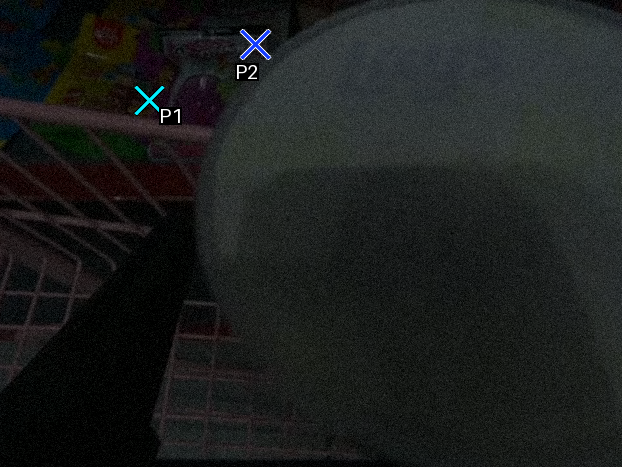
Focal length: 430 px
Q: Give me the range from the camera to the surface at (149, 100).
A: 44.2 cm
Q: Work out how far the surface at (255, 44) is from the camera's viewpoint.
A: 46.0 cm
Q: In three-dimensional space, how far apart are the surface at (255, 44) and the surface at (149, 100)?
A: 12.8 cm
